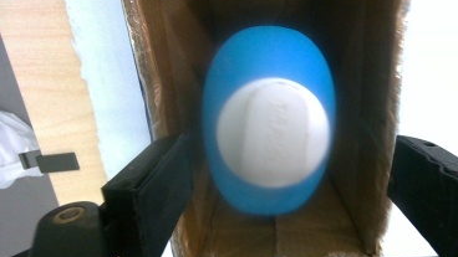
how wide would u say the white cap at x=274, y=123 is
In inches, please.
1.8 inches
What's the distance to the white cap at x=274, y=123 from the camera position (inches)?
4.1 inches
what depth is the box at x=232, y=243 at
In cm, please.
14.0 centimetres
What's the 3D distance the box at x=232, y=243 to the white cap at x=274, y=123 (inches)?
2.9 inches
